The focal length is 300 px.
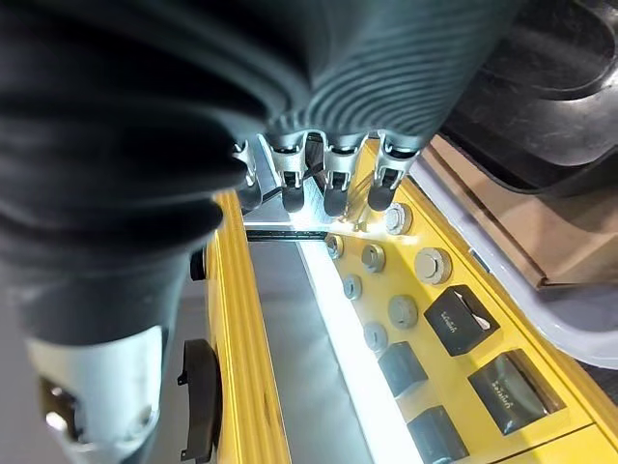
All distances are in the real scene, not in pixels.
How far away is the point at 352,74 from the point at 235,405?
0.36 metres

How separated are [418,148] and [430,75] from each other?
3.8 centimetres

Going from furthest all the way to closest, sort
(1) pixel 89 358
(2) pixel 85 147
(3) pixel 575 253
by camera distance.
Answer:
(3) pixel 575 253, (1) pixel 89 358, (2) pixel 85 147

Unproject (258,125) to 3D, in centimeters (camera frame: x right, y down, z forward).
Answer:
(-0.9, -3.0, 7.5)

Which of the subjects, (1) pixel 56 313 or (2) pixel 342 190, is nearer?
(1) pixel 56 313

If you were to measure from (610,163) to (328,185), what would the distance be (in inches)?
5.31

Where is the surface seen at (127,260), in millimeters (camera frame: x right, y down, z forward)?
(-36, 3, 66)

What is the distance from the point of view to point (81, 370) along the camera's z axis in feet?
0.26

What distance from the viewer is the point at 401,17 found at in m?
0.06

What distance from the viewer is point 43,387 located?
82mm

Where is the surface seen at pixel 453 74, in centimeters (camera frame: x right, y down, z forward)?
(3.9, -4.2, 7.6)

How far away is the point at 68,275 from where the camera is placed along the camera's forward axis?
64 millimetres

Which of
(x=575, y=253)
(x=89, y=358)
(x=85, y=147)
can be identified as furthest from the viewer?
(x=575, y=253)

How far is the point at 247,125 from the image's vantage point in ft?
0.23

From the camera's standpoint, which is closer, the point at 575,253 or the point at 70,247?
the point at 70,247

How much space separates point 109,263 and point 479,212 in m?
0.23

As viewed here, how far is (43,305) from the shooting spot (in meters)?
0.07

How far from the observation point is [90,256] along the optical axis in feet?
0.20

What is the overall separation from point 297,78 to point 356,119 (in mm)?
27

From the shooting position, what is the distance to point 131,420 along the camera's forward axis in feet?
0.31

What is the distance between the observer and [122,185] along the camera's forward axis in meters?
0.06

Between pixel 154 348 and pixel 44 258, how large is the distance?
0.133ft

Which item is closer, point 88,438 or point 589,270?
point 88,438
